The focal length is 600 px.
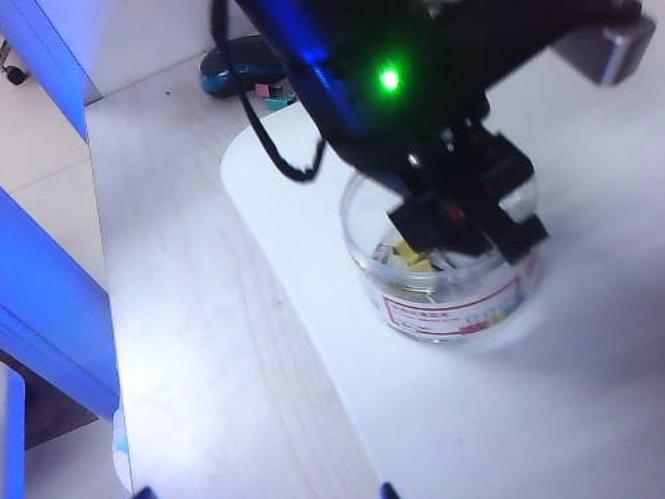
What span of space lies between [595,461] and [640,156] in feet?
0.625

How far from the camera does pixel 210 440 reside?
39.0 cm

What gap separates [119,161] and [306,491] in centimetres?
38.3

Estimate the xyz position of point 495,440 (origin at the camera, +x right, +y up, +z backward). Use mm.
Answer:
(79, -92, -289)

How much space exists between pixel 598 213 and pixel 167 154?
39.4 cm

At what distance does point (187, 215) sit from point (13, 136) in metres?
1.856

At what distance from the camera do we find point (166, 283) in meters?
0.481

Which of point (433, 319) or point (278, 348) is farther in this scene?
point (278, 348)

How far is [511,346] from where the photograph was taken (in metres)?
0.314

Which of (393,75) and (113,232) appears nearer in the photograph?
(393,75)

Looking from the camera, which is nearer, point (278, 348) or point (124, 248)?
point (278, 348)

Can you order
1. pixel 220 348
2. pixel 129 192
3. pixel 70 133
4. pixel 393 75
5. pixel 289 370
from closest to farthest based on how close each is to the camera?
pixel 393 75
pixel 289 370
pixel 220 348
pixel 129 192
pixel 70 133

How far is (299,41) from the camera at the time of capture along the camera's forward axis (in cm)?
20.7

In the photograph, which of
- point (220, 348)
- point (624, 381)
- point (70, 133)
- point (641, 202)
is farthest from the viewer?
point (70, 133)

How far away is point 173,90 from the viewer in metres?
0.639

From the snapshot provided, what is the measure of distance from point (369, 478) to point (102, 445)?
3.543 feet

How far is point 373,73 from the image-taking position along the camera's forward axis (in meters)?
0.212

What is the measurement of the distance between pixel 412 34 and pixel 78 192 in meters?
1.761

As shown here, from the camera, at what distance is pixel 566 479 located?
270 mm

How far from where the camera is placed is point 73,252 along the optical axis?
5.377ft

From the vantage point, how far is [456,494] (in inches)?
10.98

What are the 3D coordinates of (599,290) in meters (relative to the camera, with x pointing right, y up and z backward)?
(0.142, -0.022, -0.320)

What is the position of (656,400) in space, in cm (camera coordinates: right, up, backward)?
(15.1, -7.1, -28.0)
